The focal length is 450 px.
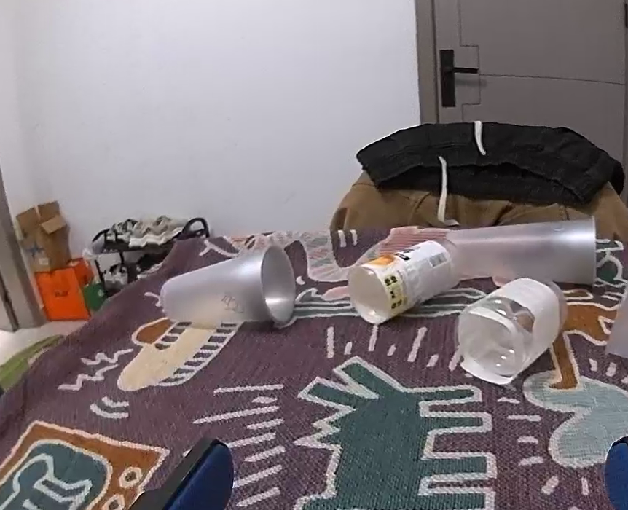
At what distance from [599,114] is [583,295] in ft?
4.761

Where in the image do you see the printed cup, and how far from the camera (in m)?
(400, 278), 0.436 m

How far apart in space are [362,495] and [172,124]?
6.720ft

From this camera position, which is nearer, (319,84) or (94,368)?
(94,368)

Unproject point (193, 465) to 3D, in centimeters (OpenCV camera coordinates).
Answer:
(-3.0, 4.7, 9.4)

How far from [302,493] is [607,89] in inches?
72.10

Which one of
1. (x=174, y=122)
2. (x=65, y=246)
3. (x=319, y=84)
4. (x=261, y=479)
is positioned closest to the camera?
(x=261, y=479)

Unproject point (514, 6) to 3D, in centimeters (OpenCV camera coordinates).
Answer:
(70.4, -100.0, 142.9)

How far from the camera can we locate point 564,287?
469 mm

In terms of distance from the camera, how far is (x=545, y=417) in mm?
282

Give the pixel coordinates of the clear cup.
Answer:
[509,328]

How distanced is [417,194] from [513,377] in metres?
0.519

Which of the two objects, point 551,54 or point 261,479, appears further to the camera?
point 551,54

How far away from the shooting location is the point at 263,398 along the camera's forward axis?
0.367 metres

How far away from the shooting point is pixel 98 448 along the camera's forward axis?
32.8cm

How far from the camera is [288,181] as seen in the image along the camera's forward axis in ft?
6.411

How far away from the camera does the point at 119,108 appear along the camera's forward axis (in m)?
2.057

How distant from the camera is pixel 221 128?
76.87 inches

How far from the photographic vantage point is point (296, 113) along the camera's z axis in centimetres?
184.0
